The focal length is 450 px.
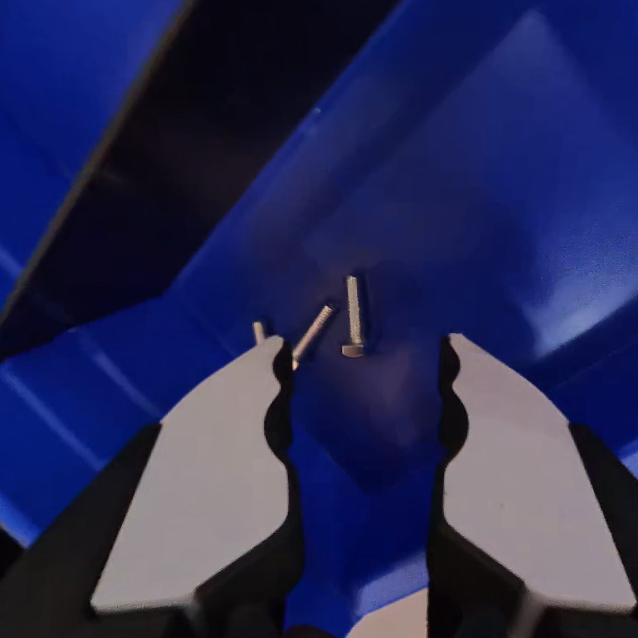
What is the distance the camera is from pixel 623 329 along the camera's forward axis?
0.144 metres

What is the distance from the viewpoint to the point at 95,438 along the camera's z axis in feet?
0.474

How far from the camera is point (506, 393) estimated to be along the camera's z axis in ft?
0.313

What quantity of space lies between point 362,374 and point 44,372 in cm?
10.9

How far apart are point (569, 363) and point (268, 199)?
0.418 ft

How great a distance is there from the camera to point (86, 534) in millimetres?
71

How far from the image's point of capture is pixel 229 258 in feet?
0.632

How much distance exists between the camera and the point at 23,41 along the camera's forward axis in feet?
0.659

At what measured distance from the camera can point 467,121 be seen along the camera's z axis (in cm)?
14.9

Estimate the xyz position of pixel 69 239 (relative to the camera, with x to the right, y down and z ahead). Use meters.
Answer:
(-0.059, -0.018, 0.120)

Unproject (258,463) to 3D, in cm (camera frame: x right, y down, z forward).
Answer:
(-1.1, 2.7, 8.1)

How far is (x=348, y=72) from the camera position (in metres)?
0.158

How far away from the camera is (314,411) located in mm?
198

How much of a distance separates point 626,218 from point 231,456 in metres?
0.139

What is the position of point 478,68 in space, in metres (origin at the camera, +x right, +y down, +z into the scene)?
(0.051, -0.076, 0.144)

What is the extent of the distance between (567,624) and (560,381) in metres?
0.122

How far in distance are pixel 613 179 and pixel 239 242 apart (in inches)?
5.27
